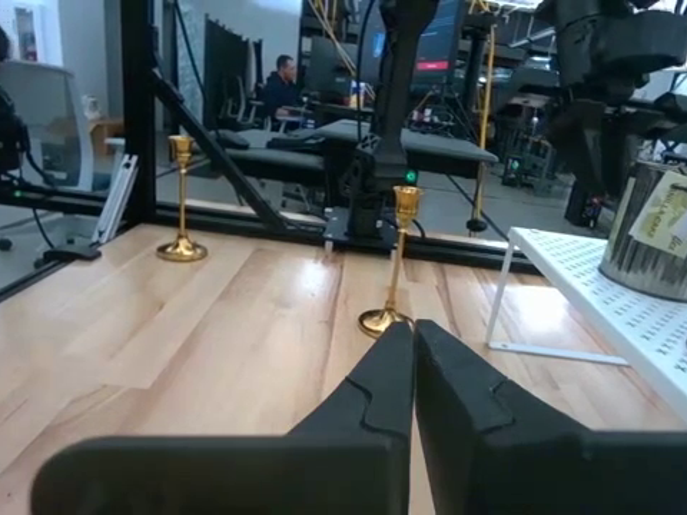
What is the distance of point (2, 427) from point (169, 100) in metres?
0.519

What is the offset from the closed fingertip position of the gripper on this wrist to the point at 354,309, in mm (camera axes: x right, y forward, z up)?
(-3, 454, -44)

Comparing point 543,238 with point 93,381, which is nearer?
point 93,381

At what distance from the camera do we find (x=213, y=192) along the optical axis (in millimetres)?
874

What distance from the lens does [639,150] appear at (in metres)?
0.392

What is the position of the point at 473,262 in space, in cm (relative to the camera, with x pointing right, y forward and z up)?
(21.8, 77.0, -0.8)

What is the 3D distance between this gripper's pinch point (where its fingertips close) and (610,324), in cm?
22.0

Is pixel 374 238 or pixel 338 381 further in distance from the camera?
pixel 374 238

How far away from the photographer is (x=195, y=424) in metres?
0.350

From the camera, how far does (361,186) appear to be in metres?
0.740

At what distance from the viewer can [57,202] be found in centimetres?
77.6

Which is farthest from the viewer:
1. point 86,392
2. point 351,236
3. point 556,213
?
point 556,213

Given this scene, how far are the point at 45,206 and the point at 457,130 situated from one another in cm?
109.1

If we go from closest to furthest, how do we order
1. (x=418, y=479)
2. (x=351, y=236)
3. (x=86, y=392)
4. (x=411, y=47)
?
(x=418, y=479)
(x=86, y=392)
(x=411, y=47)
(x=351, y=236)

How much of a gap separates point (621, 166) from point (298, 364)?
13.08 inches

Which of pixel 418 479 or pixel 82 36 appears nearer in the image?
pixel 418 479

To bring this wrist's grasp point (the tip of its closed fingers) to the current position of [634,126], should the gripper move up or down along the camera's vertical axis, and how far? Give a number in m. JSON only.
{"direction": "up", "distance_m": 0.129}

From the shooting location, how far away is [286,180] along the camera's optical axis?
118.3cm

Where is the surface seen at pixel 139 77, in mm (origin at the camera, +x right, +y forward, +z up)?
(-297, 698, 263)

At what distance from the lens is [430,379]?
83 mm

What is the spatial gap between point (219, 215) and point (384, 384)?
0.767 metres

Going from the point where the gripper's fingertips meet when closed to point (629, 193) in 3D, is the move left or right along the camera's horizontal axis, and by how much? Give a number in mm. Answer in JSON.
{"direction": "right", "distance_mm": 203}

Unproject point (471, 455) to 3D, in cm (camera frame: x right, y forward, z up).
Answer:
(1.7, 6.2, -2.7)

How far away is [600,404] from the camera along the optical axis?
428mm

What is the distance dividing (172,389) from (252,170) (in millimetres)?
868

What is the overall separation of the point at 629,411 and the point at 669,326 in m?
0.189

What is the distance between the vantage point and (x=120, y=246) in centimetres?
67.1
